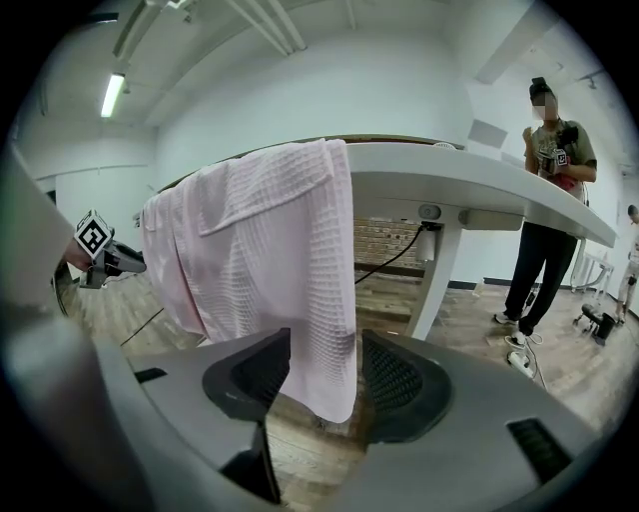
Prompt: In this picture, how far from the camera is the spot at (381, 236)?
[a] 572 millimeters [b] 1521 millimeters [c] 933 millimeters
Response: b

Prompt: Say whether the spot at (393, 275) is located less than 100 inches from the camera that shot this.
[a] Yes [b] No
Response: a

